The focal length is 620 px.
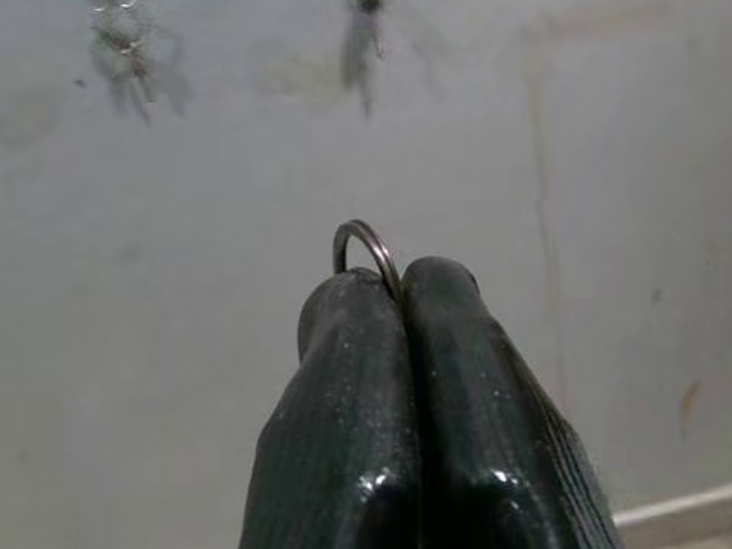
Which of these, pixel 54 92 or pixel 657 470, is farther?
pixel 657 470

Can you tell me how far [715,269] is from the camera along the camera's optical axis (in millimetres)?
795

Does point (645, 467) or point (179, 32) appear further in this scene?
point (645, 467)

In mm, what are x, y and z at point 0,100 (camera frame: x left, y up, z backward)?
(360, 172, -601)

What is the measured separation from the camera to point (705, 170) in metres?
0.74

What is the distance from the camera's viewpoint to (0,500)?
81.8 cm

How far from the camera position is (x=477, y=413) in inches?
2.43

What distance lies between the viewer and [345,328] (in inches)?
2.89

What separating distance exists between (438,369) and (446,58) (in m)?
0.61

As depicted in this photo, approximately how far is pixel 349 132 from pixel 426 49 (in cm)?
11.3

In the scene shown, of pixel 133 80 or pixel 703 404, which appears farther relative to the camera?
pixel 703 404

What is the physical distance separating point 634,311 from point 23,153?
29.05 inches

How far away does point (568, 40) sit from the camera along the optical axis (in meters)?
0.63

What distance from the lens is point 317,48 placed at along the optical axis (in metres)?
0.61

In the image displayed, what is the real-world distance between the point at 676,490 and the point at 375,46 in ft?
2.51

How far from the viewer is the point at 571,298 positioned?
78.4 cm

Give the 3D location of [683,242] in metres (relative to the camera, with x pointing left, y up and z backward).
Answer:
(-0.396, 0.040, -0.777)

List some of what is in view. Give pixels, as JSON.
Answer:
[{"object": "key ring", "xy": [365, 248]}]
